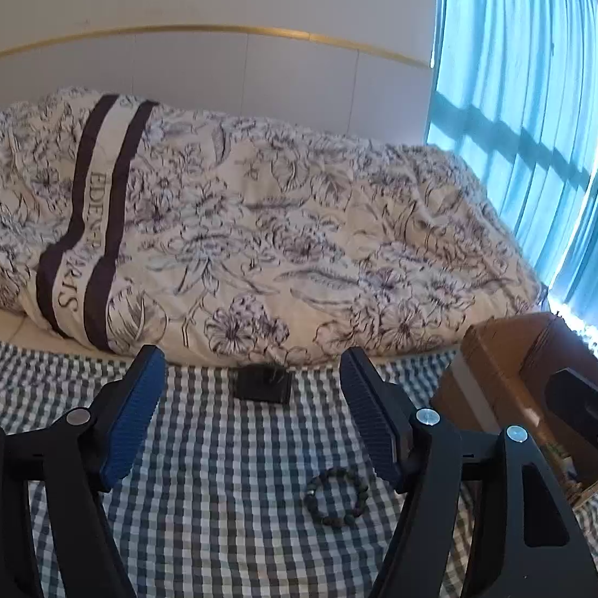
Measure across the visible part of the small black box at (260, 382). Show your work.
Real size ≈ 5.2 cm
Edge pixels: (258, 402), (262, 363)
Apparent size = √((262 - 258)² + (402 - 363)²) = 39 px
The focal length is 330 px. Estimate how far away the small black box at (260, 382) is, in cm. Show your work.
Distance from the camera = focal length · real size / apparent size = 330 · 5.2 / 39 = 44.0 cm
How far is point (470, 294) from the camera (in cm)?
51.0
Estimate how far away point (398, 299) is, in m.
0.502
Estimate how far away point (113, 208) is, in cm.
62.3
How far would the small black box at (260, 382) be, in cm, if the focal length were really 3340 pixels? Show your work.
Distance from the camera = focal length · real size / apparent size = 3340 · 5.2 / 39 = 445.3 cm
